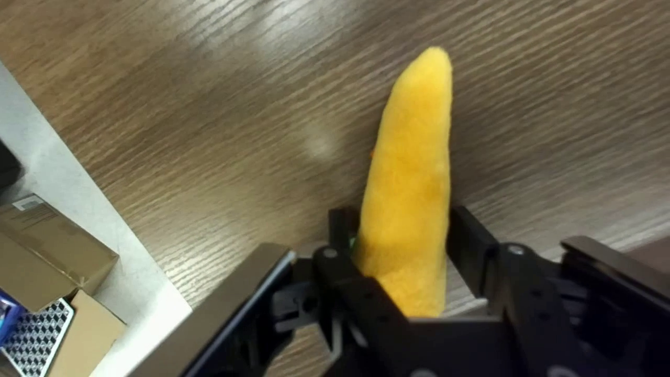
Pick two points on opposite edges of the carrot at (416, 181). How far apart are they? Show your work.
True span ≈ 3.3 cm
Edges: (367, 179), (451, 183)
Span in the image = sqrt((451 - 367)^2 + (183 - 179)^2) = 84 px
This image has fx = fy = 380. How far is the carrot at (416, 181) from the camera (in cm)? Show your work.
Distance = focal length * true span / span in the image = 380 * 3.3 / 84 = 14.9 cm
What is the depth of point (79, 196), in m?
1.003
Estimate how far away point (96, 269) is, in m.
0.976
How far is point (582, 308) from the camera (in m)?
0.116
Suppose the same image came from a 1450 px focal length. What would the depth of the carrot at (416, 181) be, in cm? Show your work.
Distance = focal length * true span / span in the image = 1450 * 3.3 / 84 = 57.0 cm
